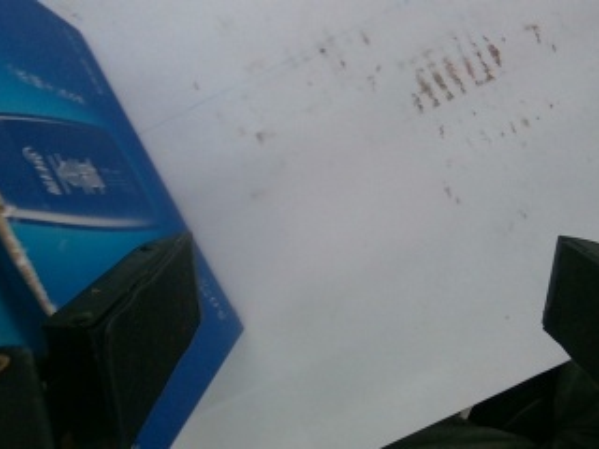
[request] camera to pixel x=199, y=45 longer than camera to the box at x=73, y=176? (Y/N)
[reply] Y
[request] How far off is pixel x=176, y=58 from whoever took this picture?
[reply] 0.296 metres
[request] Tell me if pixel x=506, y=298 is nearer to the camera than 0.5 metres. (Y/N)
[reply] Y
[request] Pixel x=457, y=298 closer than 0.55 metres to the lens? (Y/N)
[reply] Y
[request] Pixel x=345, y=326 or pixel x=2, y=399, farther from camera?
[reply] Pixel x=345, y=326
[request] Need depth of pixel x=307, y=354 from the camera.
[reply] 0.309 metres
